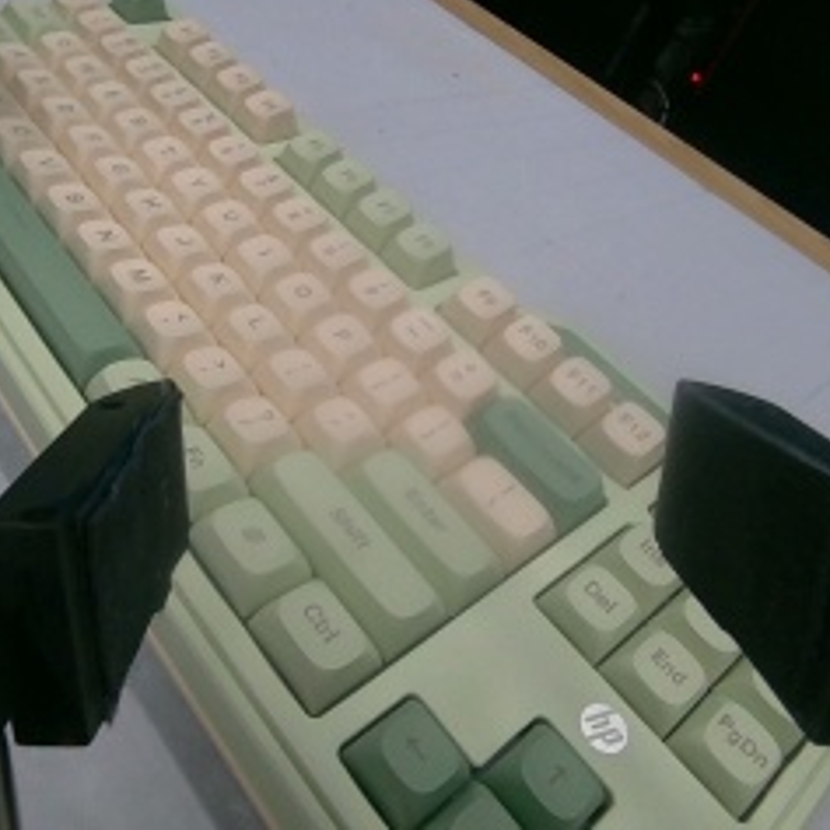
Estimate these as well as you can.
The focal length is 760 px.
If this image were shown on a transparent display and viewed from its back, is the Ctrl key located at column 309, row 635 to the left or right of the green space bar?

left

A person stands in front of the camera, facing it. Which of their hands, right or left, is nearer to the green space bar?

right

